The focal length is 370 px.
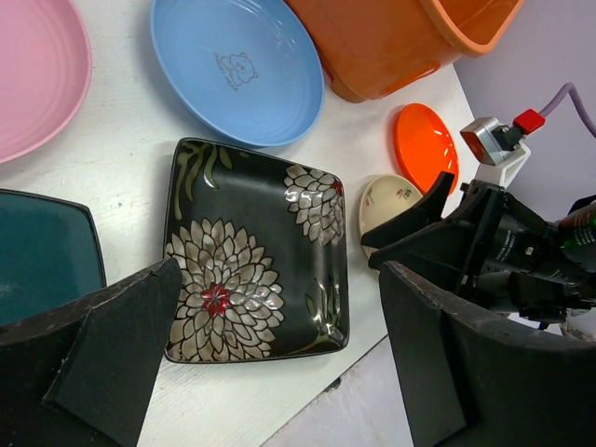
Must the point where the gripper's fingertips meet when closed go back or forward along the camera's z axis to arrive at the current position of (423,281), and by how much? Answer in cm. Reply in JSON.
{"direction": "back", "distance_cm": 3.4}

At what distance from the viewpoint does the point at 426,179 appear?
55.1cm

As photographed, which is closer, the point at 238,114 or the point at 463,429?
the point at 463,429

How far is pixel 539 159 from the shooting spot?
704 mm

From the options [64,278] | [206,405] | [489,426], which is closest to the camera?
[489,426]

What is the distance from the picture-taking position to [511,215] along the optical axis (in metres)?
0.295

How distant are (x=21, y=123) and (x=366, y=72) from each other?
34.7cm

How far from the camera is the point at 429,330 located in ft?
0.314

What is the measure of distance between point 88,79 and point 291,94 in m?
0.218

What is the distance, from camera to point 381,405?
42.0 cm

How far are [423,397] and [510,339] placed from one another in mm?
42

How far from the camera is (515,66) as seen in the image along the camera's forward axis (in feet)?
2.214

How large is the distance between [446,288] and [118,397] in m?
0.273

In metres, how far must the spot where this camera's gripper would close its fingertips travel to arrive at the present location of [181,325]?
0.175

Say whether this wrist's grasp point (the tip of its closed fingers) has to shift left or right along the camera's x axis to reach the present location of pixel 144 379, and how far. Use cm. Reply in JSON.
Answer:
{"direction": "left", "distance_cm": 4.2}

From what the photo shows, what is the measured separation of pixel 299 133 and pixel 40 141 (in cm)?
23.8

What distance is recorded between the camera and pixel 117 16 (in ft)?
1.078

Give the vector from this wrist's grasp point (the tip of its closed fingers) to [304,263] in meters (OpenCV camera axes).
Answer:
(0.019, 0.021, 0.235)

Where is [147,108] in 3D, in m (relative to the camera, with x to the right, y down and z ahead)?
(-0.130, -0.107, 0.329)

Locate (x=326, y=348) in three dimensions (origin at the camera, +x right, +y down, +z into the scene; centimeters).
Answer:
(3.5, 11.9, 35.9)

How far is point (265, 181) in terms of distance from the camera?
0.373 metres

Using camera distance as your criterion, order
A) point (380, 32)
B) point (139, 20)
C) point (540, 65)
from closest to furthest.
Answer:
1. point (139, 20)
2. point (380, 32)
3. point (540, 65)

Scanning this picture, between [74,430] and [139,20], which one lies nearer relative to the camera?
[74,430]

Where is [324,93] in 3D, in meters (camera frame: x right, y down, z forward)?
(0.043, -0.172, 0.470)

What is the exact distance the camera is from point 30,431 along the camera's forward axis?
2.78 inches

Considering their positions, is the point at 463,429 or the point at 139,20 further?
the point at 139,20

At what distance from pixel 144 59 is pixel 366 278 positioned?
0.334m
